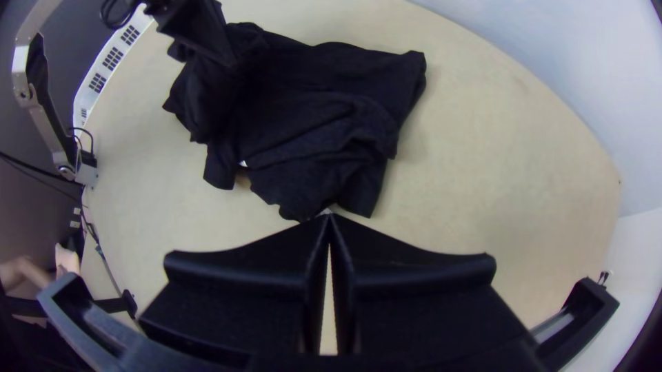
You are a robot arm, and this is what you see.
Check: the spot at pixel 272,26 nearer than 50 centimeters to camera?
Yes.

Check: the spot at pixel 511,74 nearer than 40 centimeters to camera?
Yes.

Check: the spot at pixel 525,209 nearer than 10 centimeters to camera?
No.

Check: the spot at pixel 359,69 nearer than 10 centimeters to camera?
No.

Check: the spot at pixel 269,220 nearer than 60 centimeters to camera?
Yes.

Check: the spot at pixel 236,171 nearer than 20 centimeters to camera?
No.

